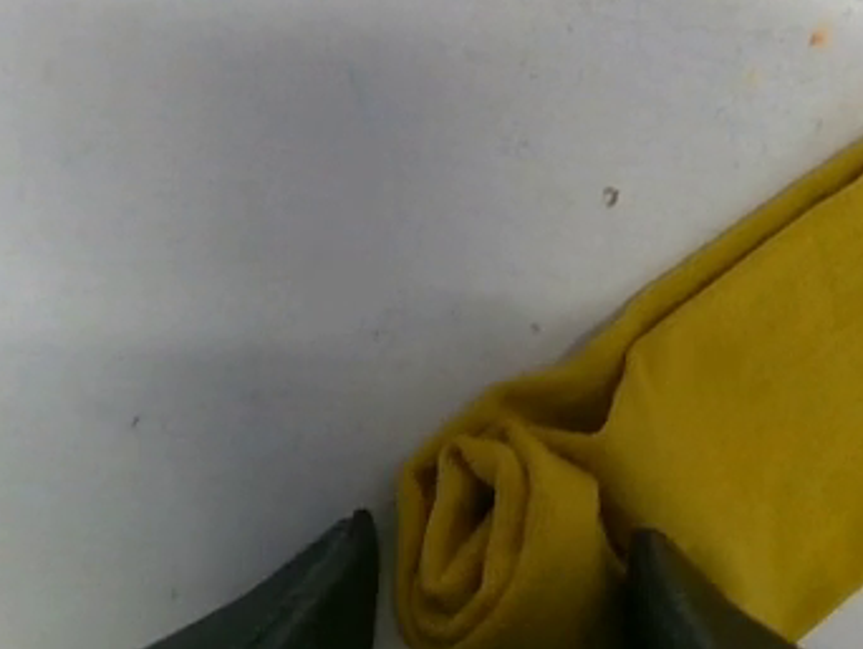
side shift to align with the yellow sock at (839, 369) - right by 58 mm
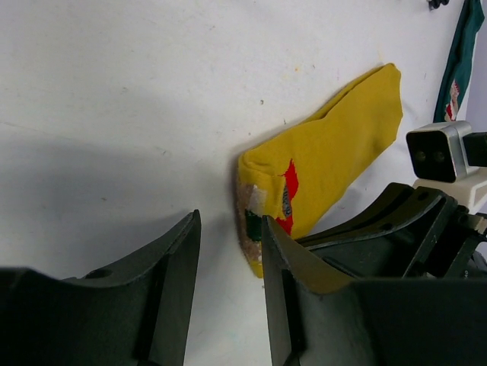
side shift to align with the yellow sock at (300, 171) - right by 45 mm
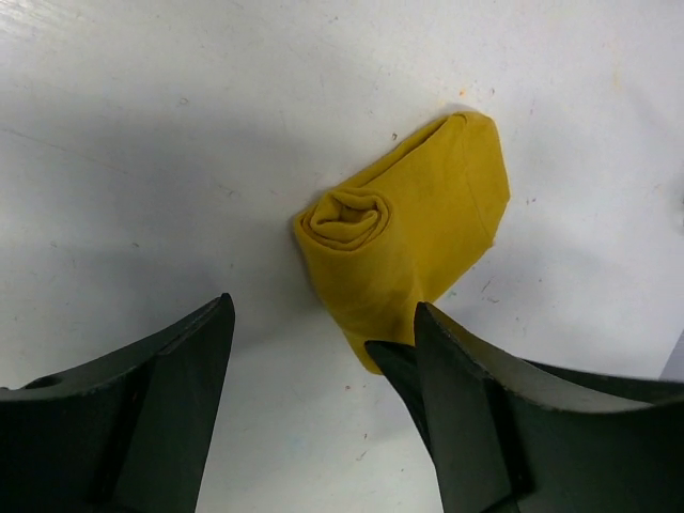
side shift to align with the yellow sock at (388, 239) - right by 24 mm
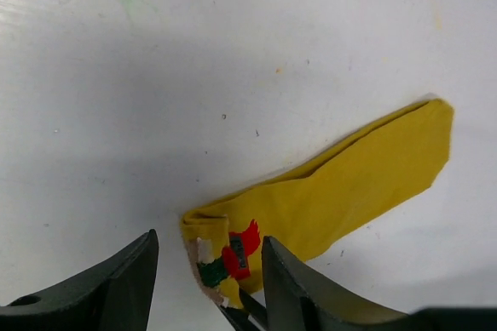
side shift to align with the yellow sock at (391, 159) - right by 140 mm
